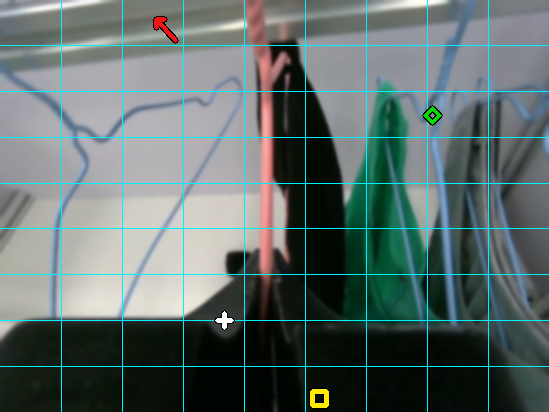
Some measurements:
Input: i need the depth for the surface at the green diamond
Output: approximately 22.1 in
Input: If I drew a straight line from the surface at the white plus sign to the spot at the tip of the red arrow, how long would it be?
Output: approximately 6.2 in
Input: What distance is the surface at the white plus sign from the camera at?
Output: approximately 2.9 in
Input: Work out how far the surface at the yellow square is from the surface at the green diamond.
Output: approximately 24.3 in
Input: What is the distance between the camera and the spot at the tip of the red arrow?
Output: approximately 6.5 in
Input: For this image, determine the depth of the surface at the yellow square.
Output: approximately 1.2 in
